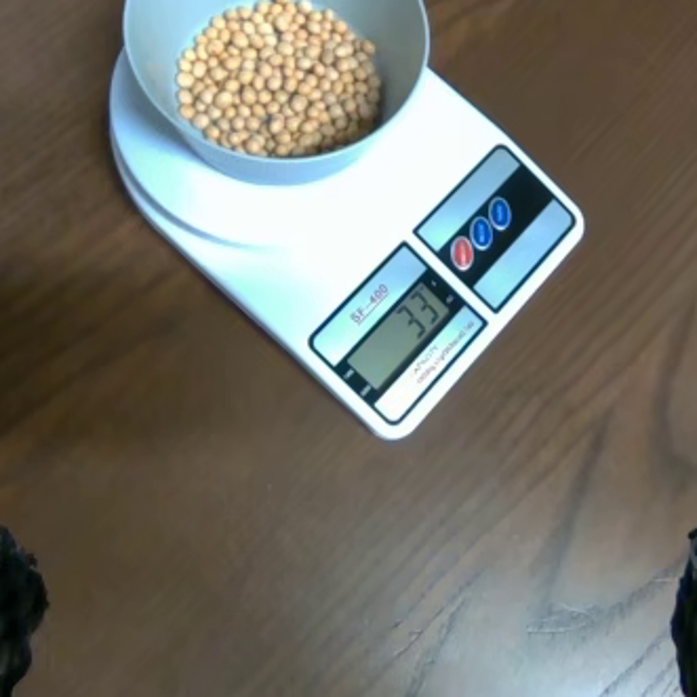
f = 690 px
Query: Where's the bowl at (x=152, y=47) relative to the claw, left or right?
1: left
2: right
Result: 1
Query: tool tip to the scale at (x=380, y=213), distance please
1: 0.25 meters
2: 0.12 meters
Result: 1
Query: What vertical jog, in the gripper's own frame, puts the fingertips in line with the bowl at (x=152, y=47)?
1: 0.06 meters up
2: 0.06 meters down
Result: 1
